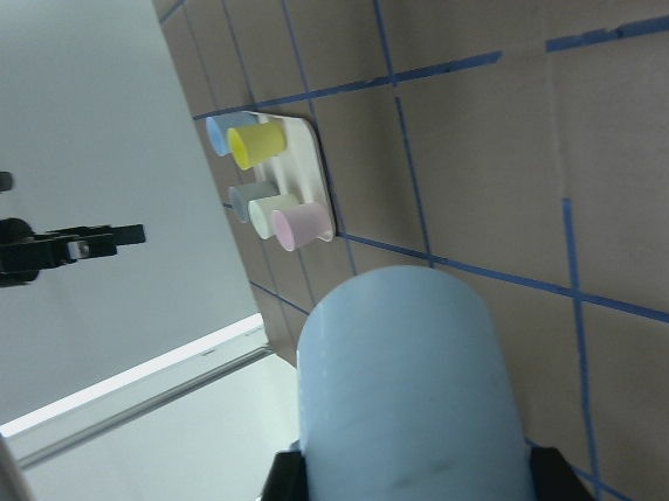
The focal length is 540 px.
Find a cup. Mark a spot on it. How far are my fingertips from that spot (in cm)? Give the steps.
Where the fingertips would meet: pixel (416, 477), depth ≈ 16.0 cm
Cup: pixel (297, 224), depth ≈ 93.1 cm
Ahead = object depth - fingertip depth = 93.1 - 16.0 = 77.1 cm
Right of the fingertips ≈ -14.6 cm
Down from the fingertips ≈ -15.6 cm
Straight-line distance = √(ahead² + right² + down²) = √(77.1² + (-14.6)² + (-15.6)²) = 80.0 cm
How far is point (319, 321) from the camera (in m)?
0.171
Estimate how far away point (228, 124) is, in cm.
105.2
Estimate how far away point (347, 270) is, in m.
1.004
